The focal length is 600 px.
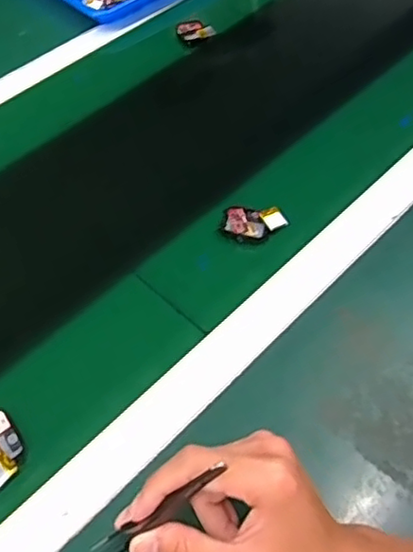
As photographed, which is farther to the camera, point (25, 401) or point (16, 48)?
point (16, 48)

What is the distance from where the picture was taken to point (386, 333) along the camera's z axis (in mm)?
523

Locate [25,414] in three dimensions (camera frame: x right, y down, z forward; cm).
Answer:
(-14.4, 10.8, 47.1)

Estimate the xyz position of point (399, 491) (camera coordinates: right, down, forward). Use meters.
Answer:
(0.130, 0.147, 0.451)

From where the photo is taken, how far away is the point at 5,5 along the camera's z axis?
0.817 metres

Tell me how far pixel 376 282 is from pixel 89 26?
51.4cm

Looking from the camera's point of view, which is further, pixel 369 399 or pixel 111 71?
pixel 111 71

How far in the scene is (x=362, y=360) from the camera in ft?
1.678

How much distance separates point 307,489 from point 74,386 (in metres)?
0.213

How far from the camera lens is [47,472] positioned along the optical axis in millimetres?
449

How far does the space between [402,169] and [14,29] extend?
546 millimetres

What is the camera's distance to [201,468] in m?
0.340

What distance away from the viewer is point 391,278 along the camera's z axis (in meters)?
0.556

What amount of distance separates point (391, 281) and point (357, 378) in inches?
3.93

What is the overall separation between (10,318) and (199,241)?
0.452 metres

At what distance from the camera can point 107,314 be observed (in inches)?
20.91

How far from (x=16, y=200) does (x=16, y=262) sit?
96 millimetres

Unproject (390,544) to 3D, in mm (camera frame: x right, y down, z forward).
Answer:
(106, 157, 388)

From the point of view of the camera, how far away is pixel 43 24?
77.7 centimetres

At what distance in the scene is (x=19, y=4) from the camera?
81.3 cm
